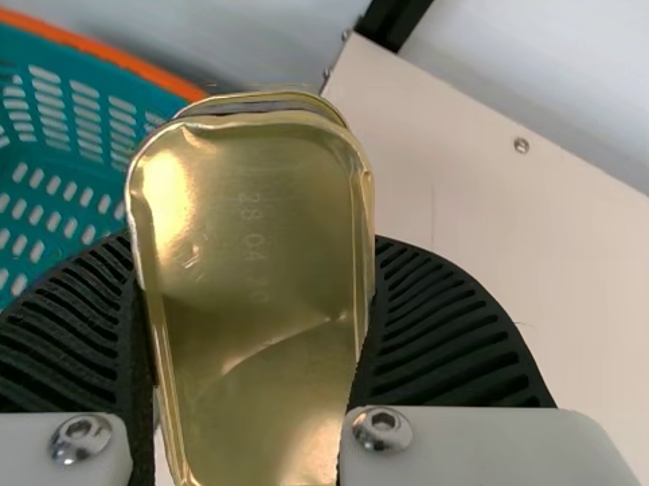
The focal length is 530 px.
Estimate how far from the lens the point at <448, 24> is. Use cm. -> Roughly 45.0 cm.
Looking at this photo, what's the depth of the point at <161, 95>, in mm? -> Roughly 415 mm from the viewpoint.
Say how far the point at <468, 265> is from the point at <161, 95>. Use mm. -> roughly 276 mm
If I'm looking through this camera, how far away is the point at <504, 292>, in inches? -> Somewhere near 15.9 in.
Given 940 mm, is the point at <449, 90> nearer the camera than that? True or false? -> True.
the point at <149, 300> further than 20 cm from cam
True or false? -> False.
